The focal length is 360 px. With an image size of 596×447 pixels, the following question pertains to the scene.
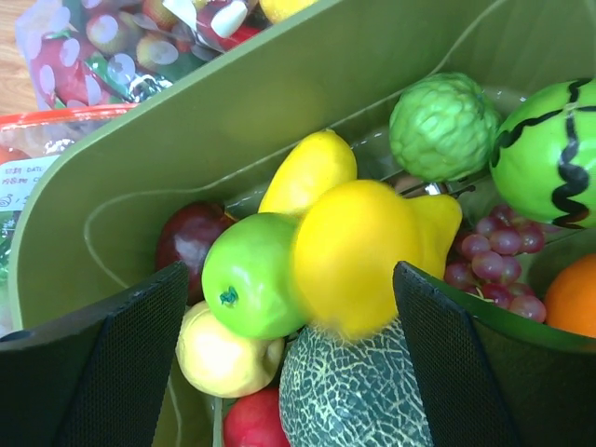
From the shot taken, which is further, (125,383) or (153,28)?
(153,28)

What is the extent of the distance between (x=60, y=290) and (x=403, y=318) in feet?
0.703

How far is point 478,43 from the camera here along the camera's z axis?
0.240 m

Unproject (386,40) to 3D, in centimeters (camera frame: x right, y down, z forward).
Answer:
(5.6, -11.0, 21.6)

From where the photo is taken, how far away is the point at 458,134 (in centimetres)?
22.7

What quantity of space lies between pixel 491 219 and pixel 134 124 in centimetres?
23.7

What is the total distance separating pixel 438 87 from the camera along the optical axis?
0.768 feet

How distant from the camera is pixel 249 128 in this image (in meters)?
0.252

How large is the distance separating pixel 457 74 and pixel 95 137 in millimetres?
239

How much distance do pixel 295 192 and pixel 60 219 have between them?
15.6 cm

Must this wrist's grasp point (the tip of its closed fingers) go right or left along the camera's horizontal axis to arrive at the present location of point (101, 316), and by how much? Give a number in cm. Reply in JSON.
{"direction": "left", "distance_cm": 4.6}

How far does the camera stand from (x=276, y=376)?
268mm

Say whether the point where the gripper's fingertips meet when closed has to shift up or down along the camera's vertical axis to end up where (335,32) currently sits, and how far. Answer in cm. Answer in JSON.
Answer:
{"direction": "up", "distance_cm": 12.5}

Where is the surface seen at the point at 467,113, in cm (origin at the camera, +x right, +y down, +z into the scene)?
(10.9, -6.8, 22.5)

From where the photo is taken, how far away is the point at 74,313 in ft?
0.305

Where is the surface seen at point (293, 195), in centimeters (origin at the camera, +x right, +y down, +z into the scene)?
(0.0, -1.9, 25.7)

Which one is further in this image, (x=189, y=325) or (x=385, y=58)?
(x=189, y=325)

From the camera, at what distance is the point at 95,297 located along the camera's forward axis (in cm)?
25.3

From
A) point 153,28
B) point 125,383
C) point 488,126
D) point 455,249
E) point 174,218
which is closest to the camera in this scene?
point 125,383

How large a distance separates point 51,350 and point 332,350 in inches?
5.70

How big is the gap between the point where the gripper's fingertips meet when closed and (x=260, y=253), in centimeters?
6.0

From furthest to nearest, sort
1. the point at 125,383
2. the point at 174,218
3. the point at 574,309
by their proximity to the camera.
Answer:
1. the point at 174,218
2. the point at 574,309
3. the point at 125,383

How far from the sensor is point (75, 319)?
87 mm

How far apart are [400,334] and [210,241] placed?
0.487 ft

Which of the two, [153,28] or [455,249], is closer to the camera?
[455,249]

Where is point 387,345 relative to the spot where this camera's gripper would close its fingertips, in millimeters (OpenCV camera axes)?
(48, 41, 31)

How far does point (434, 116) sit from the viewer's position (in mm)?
230
